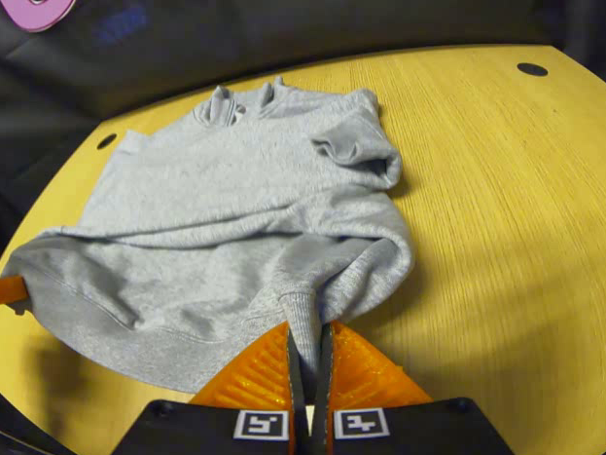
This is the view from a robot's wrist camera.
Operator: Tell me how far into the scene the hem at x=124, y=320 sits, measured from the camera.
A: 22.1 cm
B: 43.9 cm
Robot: A: 22.1 cm
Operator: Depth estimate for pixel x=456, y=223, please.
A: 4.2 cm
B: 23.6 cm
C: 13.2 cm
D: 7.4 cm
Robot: B: 23.6 cm
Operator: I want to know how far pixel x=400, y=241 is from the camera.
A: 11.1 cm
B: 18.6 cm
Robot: B: 18.6 cm
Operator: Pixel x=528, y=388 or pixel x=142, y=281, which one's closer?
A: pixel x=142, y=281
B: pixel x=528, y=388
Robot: B: pixel x=528, y=388
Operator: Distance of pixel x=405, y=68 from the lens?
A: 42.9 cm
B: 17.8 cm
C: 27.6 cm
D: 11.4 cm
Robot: A: 42.9 cm
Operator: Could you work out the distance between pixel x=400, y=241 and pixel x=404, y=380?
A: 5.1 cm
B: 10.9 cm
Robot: B: 10.9 cm
